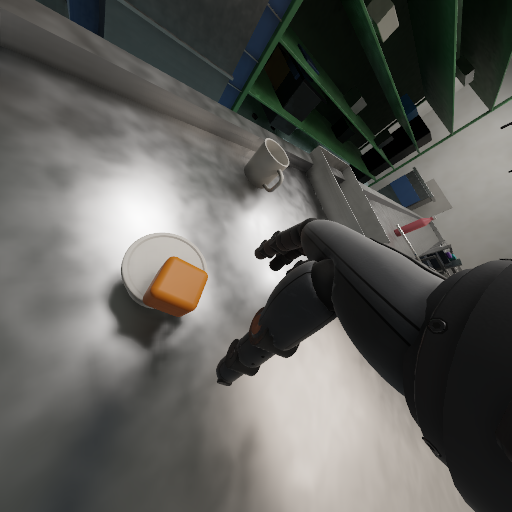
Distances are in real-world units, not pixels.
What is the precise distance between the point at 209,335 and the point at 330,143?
4.397m

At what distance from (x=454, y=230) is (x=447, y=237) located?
0.841 feet

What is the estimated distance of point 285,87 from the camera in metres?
2.561

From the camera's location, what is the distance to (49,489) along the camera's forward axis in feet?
0.536

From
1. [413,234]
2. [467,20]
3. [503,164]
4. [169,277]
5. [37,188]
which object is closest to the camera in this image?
[169,277]

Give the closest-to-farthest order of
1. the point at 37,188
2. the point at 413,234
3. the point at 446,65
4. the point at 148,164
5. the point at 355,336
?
the point at 355,336, the point at 37,188, the point at 148,164, the point at 413,234, the point at 446,65

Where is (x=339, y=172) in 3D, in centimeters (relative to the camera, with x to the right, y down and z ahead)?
(46.9, -46.9, 104.7)

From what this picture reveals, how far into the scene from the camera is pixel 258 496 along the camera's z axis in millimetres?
258

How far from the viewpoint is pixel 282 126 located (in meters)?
2.911

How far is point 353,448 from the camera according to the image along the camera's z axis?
39.7 cm

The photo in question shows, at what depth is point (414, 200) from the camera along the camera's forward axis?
5.249 meters

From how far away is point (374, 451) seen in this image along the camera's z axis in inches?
17.04

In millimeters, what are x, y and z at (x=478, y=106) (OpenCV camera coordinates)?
(6279, -4219, 5266)

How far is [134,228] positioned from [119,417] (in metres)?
0.241

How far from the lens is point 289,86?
8.255 feet

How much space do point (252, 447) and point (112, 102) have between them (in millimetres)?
642

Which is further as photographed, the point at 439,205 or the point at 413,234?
the point at 439,205

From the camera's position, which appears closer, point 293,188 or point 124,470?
point 124,470

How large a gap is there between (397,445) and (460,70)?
564.0cm

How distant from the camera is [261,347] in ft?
0.335

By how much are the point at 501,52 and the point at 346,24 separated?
2513 millimetres

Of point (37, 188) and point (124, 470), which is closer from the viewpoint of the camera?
point (124, 470)

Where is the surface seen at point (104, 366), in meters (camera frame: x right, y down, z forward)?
(-0.173, 0.126, 0.214)
